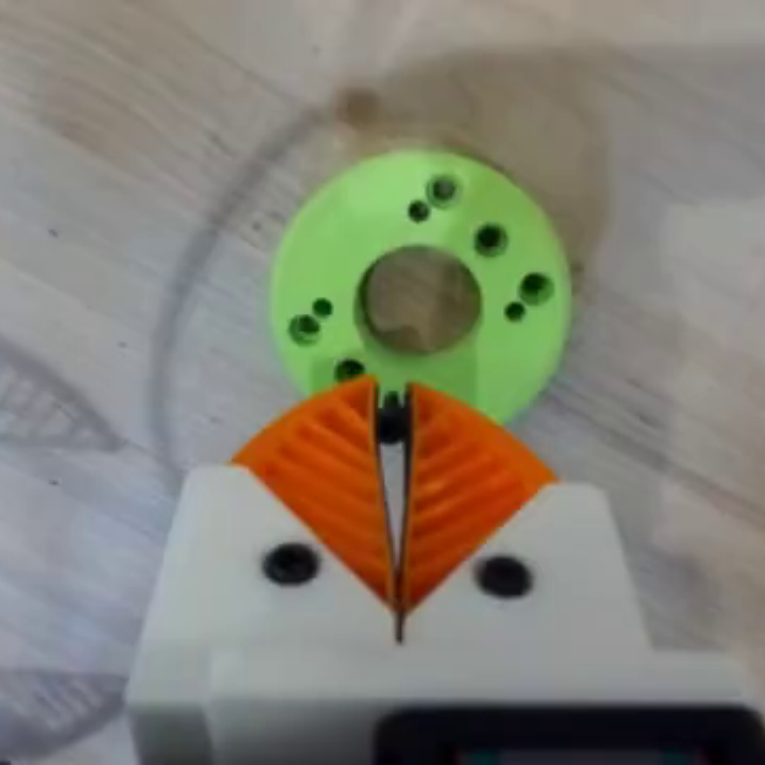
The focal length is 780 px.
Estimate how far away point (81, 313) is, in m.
0.261
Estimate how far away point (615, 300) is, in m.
0.248
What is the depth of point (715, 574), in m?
0.273
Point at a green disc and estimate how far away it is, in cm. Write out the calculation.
Location: (432, 200)
Edge pixels: (277, 258), (571, 300)
Apparent size = sqrt((571 - 277)^2 + (300 - 258)^2) = 297 px
Actual size: about 8.8 cm
Depth = focal length * actual size / apparent size = 780 * 8.8 / 297 = 23.1 cm
